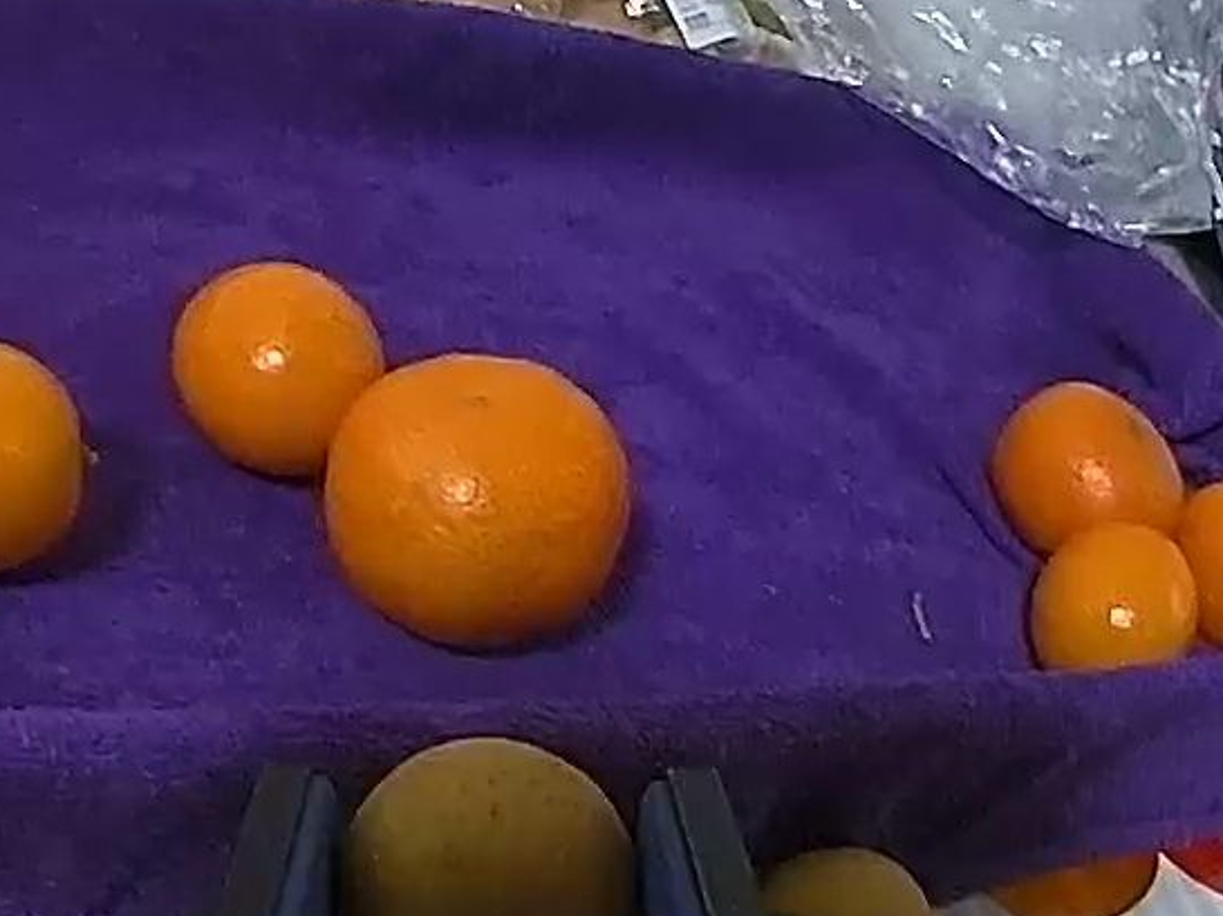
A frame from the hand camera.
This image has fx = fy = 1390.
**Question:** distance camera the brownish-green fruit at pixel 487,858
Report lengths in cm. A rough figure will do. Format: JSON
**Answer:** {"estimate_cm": 11}

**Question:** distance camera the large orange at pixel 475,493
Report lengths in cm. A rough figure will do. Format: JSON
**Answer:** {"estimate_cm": 18}

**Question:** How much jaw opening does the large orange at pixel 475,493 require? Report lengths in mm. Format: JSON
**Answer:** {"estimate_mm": 42}

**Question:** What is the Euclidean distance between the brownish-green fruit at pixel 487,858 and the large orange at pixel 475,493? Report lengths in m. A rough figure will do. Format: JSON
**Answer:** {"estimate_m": 0.07}

